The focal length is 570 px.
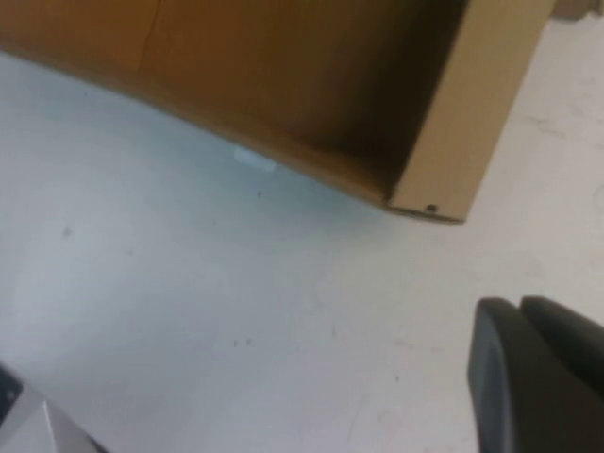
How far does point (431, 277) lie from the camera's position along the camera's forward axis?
41.2 centimetres

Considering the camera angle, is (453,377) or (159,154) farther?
(159,154)

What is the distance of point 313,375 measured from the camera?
1.377ft

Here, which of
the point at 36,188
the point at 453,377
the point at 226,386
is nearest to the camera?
the point at 453,377

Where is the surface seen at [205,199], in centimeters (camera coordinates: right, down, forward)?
(-8.0, -3.0, 50.8)

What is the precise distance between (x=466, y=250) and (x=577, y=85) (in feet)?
0.49

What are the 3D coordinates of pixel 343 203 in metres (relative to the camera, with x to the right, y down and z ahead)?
(0.039, -0.024, 0.458)

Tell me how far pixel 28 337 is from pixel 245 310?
0.717ft

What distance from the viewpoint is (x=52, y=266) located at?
54.6 cm

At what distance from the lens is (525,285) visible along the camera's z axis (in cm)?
38.8

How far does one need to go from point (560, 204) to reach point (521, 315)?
33.4cm

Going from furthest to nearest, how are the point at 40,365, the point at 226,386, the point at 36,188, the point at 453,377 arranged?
the point at 36,188 > the point at 40,365 > the point at 226,386 > the point at 453,377

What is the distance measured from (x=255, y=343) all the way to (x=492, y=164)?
0.23 m

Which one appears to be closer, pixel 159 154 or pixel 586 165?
pixel 586 165

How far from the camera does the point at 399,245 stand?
42.9 centimetres

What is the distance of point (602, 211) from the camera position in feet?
1.27

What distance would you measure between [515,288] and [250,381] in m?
0.20

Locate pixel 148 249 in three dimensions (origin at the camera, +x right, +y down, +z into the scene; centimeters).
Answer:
(-13.1, 1.5, 51.2)

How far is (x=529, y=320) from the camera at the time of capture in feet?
0.32

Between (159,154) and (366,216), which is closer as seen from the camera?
(366,216)

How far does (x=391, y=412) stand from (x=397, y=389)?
0.02 metres

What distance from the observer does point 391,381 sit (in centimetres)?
39.9

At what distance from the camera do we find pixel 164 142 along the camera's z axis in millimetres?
549
